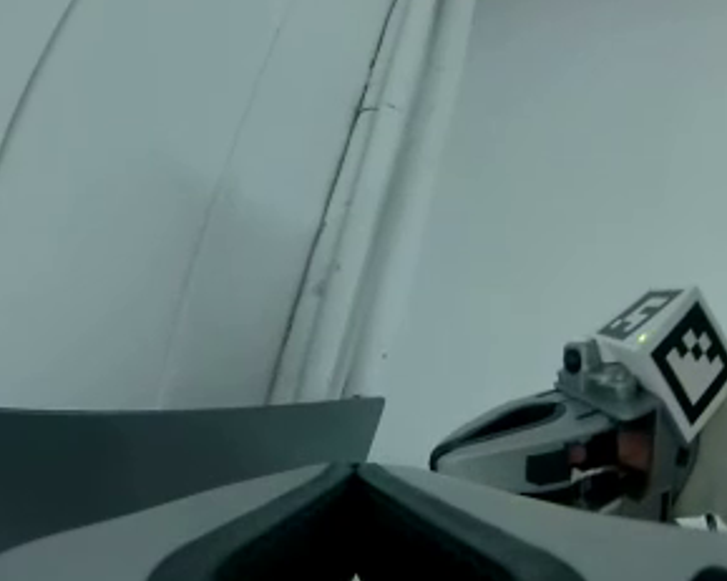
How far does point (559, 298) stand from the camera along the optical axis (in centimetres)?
88.2

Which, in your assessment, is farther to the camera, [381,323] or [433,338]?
[433,338]

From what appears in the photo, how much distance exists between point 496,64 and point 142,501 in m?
1.332

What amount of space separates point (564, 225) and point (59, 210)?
1.019 meters

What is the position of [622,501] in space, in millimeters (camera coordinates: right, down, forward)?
(161, 131, 193)

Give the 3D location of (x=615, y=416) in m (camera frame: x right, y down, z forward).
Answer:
(0.140, 0.070, 0.185)

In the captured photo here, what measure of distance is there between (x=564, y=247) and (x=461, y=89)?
0.571 metres

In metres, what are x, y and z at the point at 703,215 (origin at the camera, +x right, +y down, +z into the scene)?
(0.856, -0.189, 0.768)

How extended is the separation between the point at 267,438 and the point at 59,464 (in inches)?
10.96

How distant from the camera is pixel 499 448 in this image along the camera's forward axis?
200mm

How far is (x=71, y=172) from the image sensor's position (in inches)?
13.37

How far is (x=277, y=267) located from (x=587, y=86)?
1004 mm

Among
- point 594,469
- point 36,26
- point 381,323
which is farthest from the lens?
point 381,323

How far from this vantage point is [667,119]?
830 mm

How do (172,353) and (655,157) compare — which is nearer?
(172,353)

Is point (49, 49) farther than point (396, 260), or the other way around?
point (396, 260)

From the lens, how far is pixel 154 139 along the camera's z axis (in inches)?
16.26

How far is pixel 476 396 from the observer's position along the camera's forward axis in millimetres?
912

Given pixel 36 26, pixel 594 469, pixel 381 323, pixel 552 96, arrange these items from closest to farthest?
pixel 594 469 → pixel 36 26 → pixel 381 323 → pixel 552 96

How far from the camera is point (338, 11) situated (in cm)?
62.4

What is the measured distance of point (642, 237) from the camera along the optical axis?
825mm

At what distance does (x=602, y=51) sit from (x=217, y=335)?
1.284 meters

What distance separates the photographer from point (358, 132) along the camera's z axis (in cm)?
71.9
